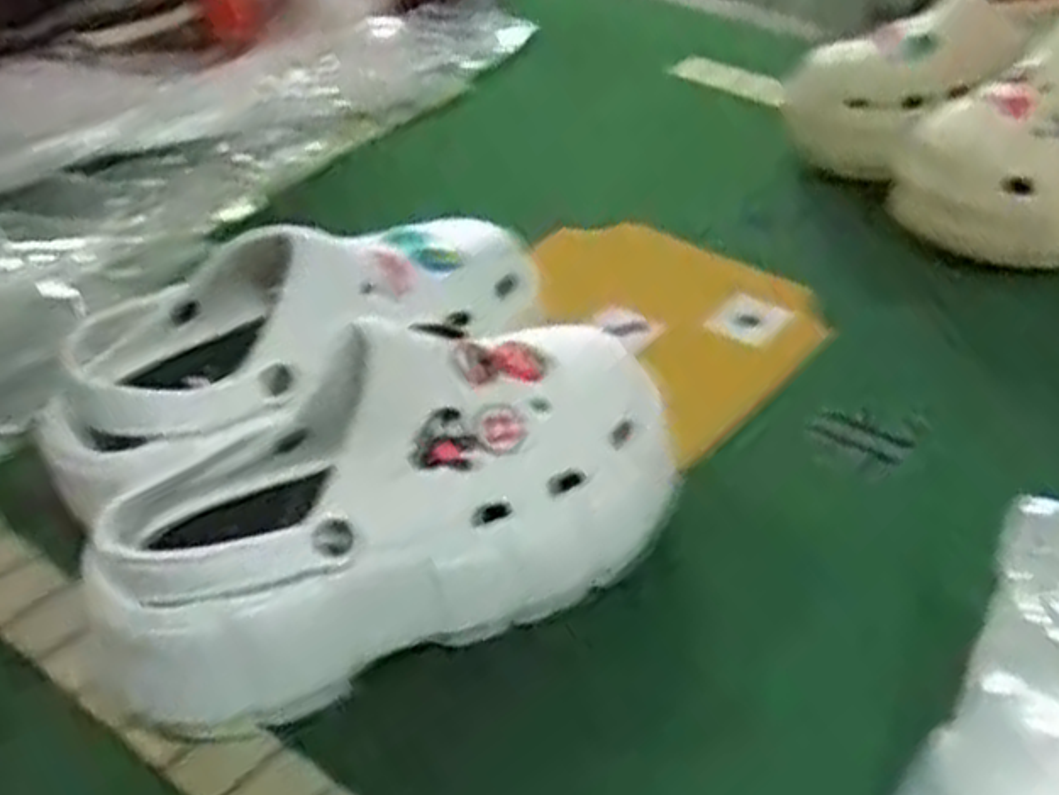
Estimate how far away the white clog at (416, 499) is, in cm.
56.8
